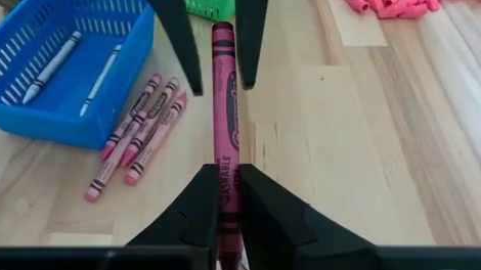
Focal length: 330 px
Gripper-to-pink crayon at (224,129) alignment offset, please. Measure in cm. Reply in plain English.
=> About 0.3 centimetres left and 1.5 centimetres up.
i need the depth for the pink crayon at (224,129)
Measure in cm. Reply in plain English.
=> Roughly 10.8 centimetres from the viewpoint.
